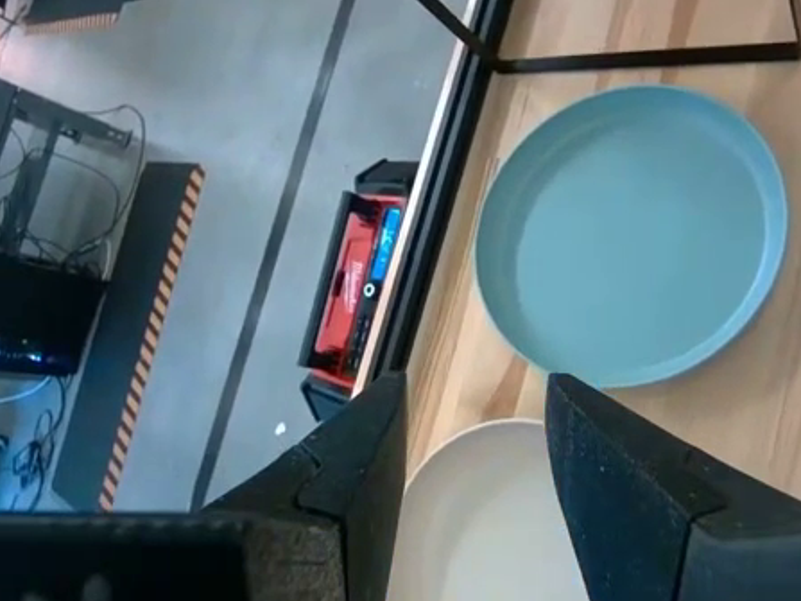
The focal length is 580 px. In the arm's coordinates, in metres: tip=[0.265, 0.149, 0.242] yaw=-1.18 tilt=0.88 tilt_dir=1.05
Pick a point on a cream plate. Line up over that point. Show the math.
Cream plate: pixel (481, 521)
Where the gripper would land: (740, 451)
Error right in the picture ≈ -0.160 m
Error up in the picture ≈ -0.038 m
Picture right, in the arm's axes = (cos(yaw), sin(yaw)) = (cos(-1.18), sin(-1.18)) = (0.381, -0.925)
Picture up, in the arm's axes = (-sin(yaw), cos(yaw)) = (0.925, 0.381)
Move = error right × picture right + error up × picture up = -0.160 × (0.381, -0.925) + (-0.038) × (0.925, 0.381) = (-0.096, 0.134) m
Goal = tip + move = (0.265, 0.149) + (-0.096, 0.134) = (0.169, 0.283) m
Length of the move = √((-0.096)² + 0.134²) = 0.165 m
Lined up to begin with (within 0.02 m)? 0.165 ≥ 0.02, so no
